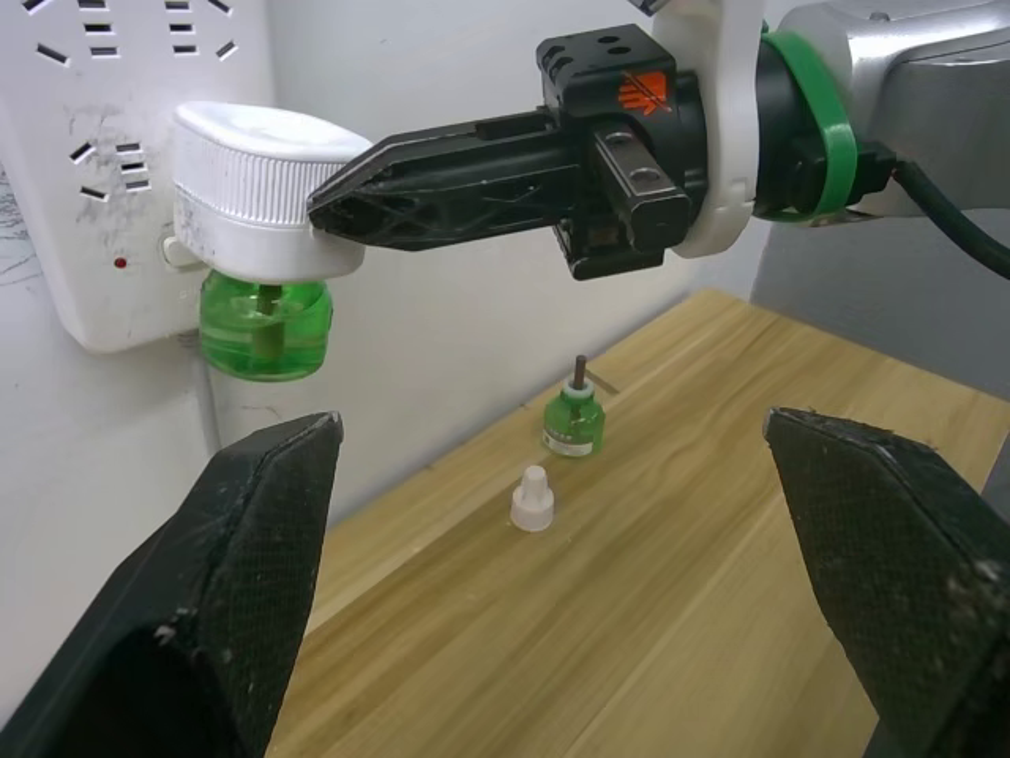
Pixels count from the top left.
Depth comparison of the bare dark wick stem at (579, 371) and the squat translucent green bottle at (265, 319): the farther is the bare dark wick stem.
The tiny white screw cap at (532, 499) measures 2.8 cm across.
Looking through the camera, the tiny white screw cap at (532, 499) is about 42.5 cm away.
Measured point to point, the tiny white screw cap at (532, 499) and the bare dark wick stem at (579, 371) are 10.4 cm apart.
